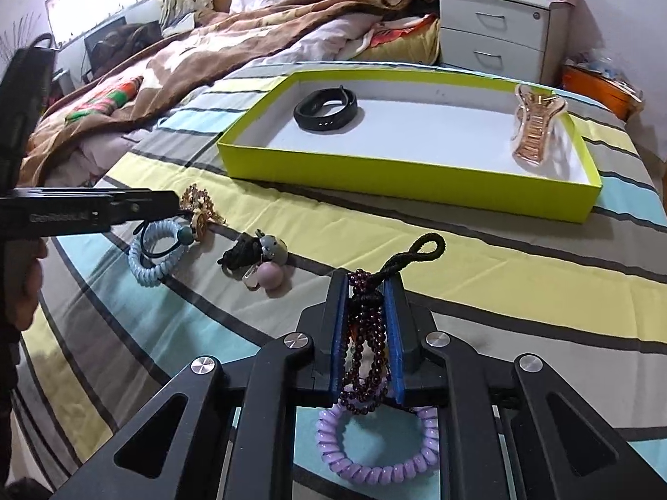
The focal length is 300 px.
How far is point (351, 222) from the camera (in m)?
0.189
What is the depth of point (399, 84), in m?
0.290
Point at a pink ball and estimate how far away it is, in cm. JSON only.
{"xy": [270, 274], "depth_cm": 15.5}
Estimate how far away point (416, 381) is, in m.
0.063
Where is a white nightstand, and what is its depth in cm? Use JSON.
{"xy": [497, 31], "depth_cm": 77.7}
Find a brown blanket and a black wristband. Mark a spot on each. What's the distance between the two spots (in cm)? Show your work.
Brown blanket: at (169, 67), depth ≈ 82.2 cm
Black wristband: at (306, 111), depth ≈ 27.7 cm
Offset across the image ≈ 73.8 cm
Depth offset = 82.2 − 27.7 = 54.5 cm
Distance = √(offset across the image² + depth offset²) = √(73.8² + 54.5²) = 91.7 cm
